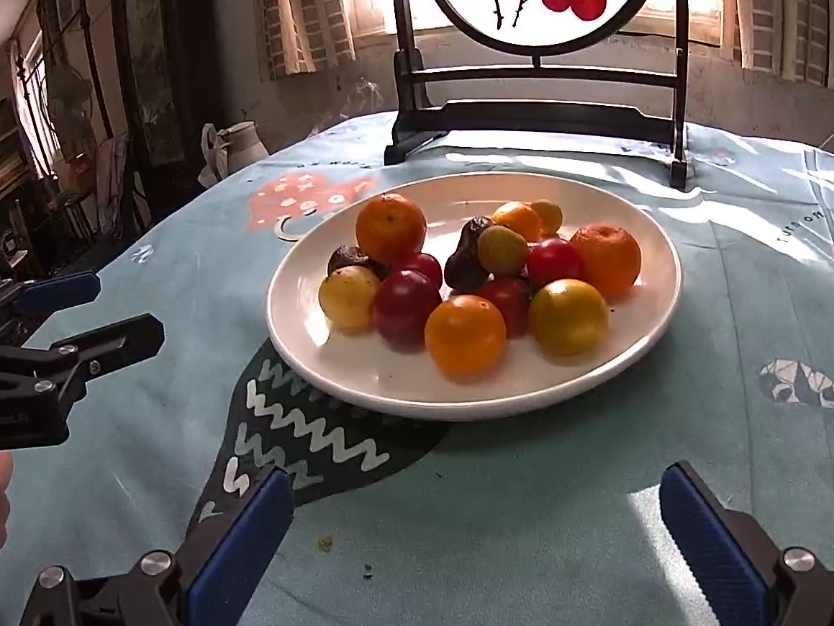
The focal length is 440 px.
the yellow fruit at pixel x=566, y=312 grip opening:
0.04 m
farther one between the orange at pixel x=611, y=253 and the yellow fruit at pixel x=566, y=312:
The orange
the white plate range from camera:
0.23 m
